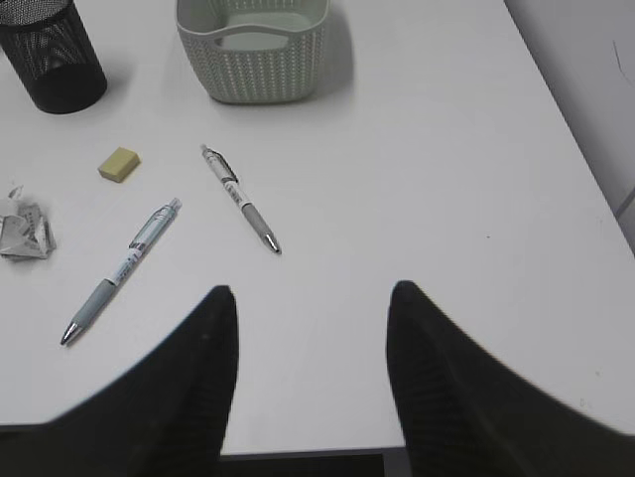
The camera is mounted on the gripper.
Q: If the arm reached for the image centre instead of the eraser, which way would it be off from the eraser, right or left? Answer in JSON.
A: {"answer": "right"}
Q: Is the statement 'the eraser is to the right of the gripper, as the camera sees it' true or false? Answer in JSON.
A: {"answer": "false"}
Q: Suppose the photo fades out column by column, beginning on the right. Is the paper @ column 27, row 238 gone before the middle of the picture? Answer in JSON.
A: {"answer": "no"}
